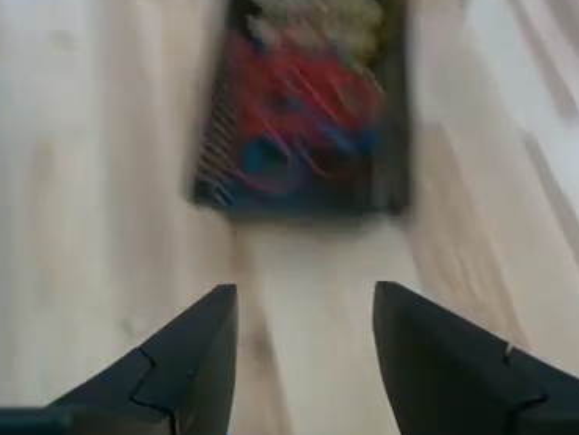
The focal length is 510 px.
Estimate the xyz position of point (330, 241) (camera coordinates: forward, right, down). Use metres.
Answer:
(0.303, 0.024, 0.014)

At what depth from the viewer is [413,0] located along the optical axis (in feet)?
1.236

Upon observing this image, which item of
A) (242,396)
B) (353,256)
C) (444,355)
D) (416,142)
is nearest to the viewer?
(444,355)

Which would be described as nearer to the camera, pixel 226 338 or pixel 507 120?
pixel 226 338

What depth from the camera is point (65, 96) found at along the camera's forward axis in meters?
0.341

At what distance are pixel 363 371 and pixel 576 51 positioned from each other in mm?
268

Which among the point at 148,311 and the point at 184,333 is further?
the point at 148,311

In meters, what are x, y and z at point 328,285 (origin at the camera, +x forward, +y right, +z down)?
(0.292, 0.022, 0.039)

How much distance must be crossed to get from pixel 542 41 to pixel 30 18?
1.219 ft

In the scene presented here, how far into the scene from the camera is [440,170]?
322 millimetres

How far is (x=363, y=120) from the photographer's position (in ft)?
1.000

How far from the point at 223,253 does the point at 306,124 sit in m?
0.091

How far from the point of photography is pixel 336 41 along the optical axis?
0.314 meters

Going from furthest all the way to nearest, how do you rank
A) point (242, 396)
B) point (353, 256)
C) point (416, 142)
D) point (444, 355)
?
point (416, 142)
point (353, 256)
point (242, 396)
point (444, 355)

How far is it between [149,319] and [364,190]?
14.2cm

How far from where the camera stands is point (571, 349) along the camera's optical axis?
28.0 centimetres

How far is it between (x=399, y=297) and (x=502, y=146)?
0.265m

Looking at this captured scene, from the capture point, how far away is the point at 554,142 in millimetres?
331

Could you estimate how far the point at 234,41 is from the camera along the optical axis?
31.1cm

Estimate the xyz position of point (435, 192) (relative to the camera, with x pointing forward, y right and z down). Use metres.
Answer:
(0.316, 0.089, -0.015)

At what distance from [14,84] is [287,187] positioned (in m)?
0.212

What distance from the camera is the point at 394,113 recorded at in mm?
302

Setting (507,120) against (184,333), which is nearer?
(184,333)
